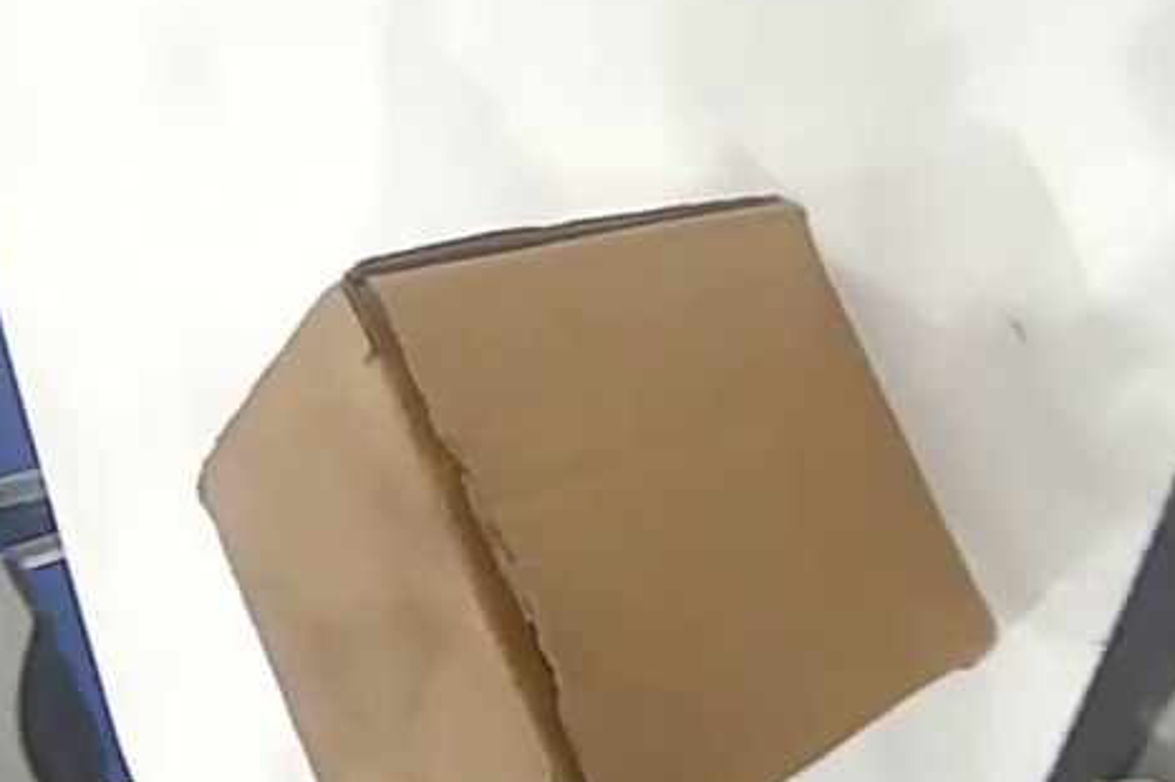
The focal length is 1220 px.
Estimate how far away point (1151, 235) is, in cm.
15.6
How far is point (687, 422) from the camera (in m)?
0.17
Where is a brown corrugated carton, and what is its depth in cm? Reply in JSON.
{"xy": [586, 538], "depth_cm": 15.6}
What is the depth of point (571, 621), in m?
0.15
